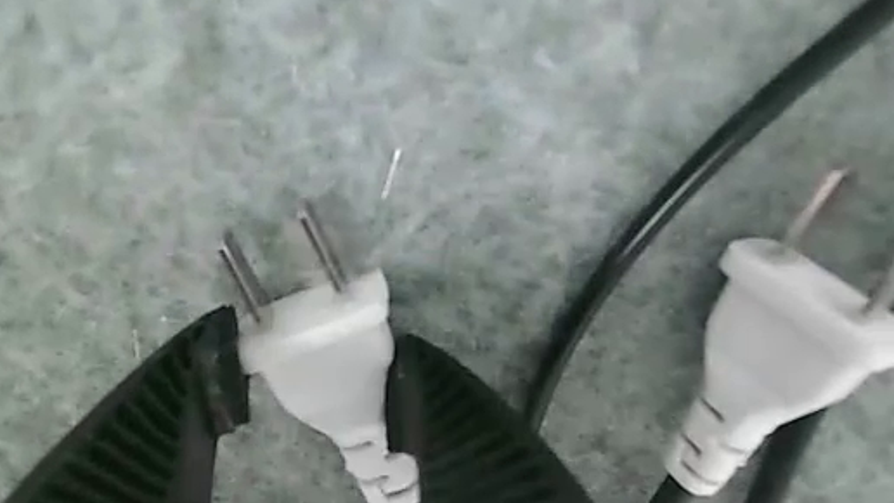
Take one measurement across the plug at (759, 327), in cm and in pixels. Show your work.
True span ≈ 2.4 cm
Edges: (726, 281), (817, 408)
Apparent span = √((817 − 726)² + (408 − 281)²) = 156 px
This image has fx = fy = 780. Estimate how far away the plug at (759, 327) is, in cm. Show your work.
Distance = focal length × true span / apparent span = 780 × 2.4 / 156 = 12.0 cm
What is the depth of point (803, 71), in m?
0.109
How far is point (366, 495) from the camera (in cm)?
14.6
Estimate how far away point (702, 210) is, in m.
0.119
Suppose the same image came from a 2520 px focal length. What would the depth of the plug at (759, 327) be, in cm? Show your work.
Distance = focal length × true span / apparent span = 2520 × 2.4 / 156 = 38.8 cm
